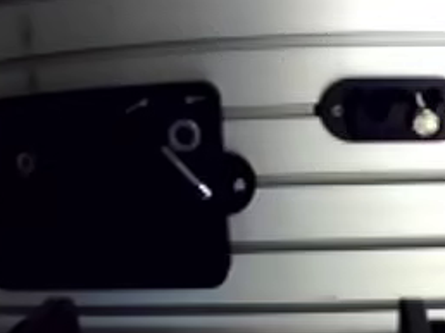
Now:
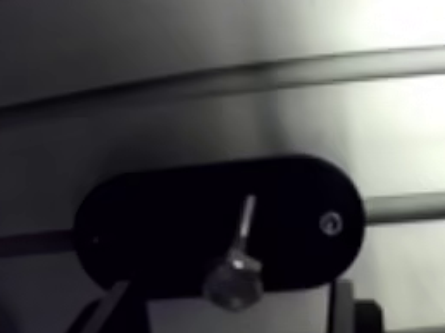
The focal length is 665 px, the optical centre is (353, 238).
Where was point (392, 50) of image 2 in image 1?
out of view
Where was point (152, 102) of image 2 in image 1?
[367, 44]
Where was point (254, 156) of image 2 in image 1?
[416, 76]
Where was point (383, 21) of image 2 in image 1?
out of view
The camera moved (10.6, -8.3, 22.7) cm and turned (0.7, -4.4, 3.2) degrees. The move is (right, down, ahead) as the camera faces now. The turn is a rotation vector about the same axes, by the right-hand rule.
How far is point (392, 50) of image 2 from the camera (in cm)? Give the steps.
In image 1: out of view, so can't triangulate
Depth by eye: about 21.3 cm
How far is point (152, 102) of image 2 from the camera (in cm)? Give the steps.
In image 1: (367, 44)
Lens distortion: too large to triangulate
Depth by eye: about 21.9 cm
